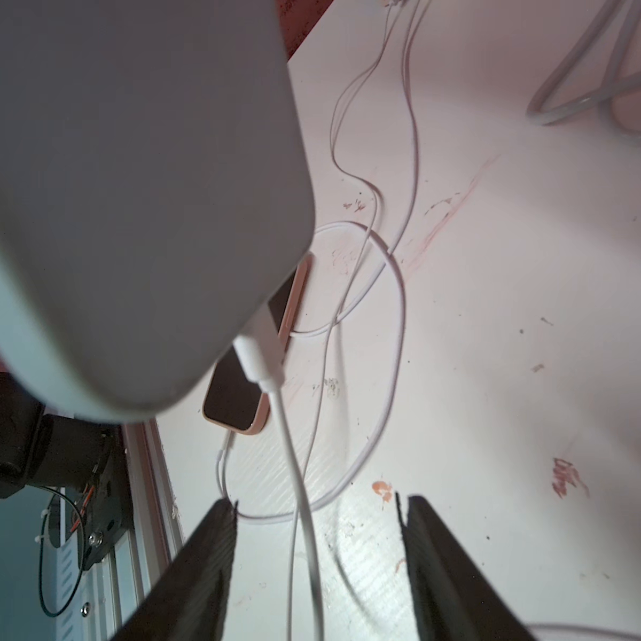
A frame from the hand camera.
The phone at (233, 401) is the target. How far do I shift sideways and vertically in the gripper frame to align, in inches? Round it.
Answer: Left: 3 in; down: 4 in
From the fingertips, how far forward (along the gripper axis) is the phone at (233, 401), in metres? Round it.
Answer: Approximately 0.17 m
